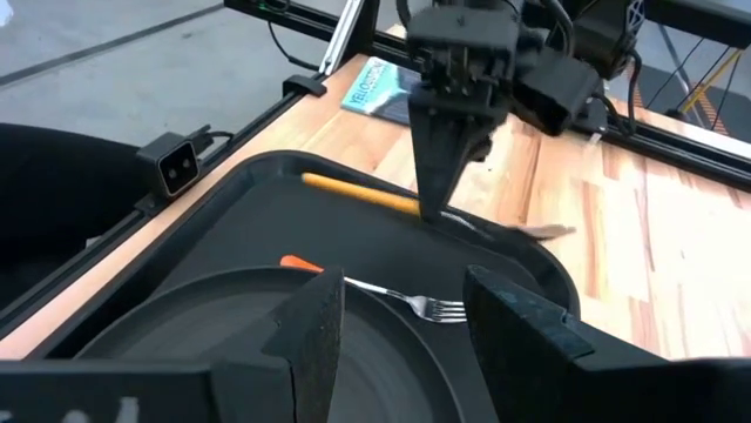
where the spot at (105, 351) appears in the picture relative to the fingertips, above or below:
below
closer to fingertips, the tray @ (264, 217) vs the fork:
fork
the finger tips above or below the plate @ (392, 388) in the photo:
above
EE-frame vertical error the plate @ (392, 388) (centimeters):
down by 14.9
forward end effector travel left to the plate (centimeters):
10.8
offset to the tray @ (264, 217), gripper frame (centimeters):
left by 11.6, down by 7.8, forward by 24.8
